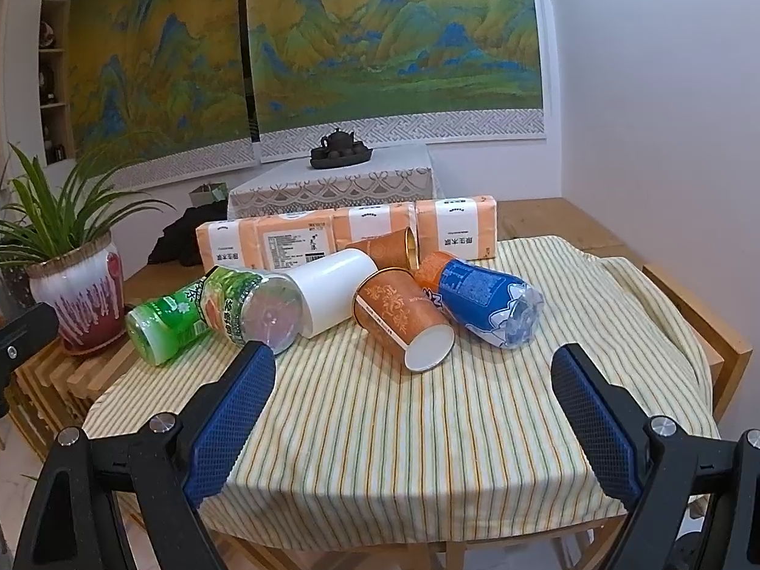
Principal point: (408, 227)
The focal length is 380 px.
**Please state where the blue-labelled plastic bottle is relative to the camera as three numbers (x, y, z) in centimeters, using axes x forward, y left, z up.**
(32.4, -6.6, -5.3)

